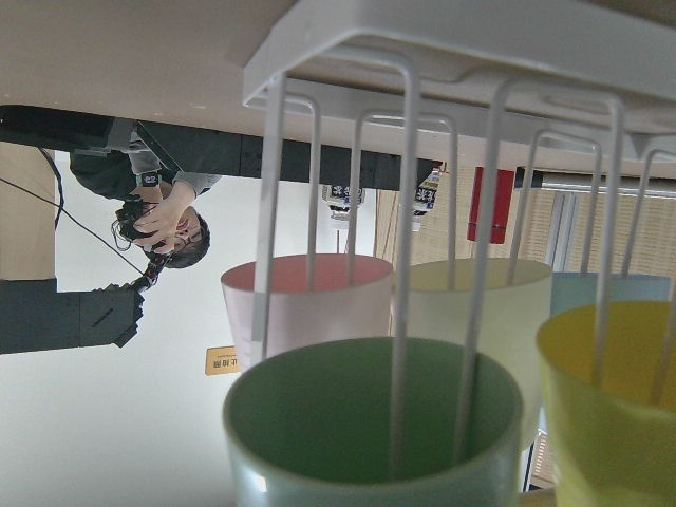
**Question:** How far does the surface at [567, 206] lie from the point of view of this shot, in cm? Round it. Number only.
**Answer:** 84

**Question:** Looking at this photo, what's the depth of the surface at [1, 190], in cm? Round it. Number only.
**Answer:** 93

**Question:** Estimate how far from the lens the surface at [277, 423] is. I need it in cm. Round it. Number only.
**Answer:** 16

**Question:** What's the 3D distance the surface at [277, 423] to the surface at [567, 206], in cm? Round it. Number only.
**Answer:** 81

**Question:** Determine whether the surface at [225, 160] is located at a distance greater than 100cm from the camera.
**Answer:** no

